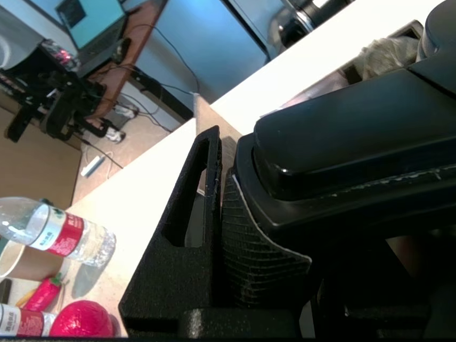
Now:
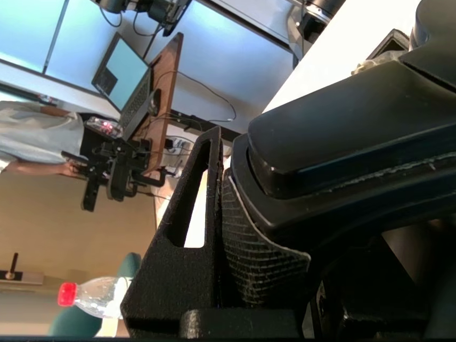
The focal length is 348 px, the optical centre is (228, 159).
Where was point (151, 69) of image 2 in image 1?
[126, 17]
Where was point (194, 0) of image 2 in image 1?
out of view
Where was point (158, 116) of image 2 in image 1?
[120, 65]
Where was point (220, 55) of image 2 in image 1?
[197, 30]
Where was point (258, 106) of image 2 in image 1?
[218, 91]
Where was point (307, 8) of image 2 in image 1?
[297, 13]
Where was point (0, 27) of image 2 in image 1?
out of view
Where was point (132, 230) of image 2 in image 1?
[48, 179]
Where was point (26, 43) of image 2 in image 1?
out of view
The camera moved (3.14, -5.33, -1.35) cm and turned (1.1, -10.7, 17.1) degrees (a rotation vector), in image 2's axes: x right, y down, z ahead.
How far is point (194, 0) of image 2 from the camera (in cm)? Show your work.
Same point in image 1: out of view, so can't triangulate
Depth by eye ~ 156.1 cm
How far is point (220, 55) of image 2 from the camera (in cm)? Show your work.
Same point in image 1: (197, 30)
Lens distortion: small
With the camera's turn undone = (197, 30) rotated by (-1.1, 10.7, -17.1) degrees = (226, 44)
Disparity in y = 44 - 55 = -11 px
Pixels from centre = 44 - 159 = -115 px
Depth = (focal length * move down - pixels from centre * move ahead) / disparity = (348 * (-5.33) - (-115) * (-1.35)) / (-11) = (-1854.84 - 155.25) / (-11) = -2010.09 / (-11) = 182.7 cm
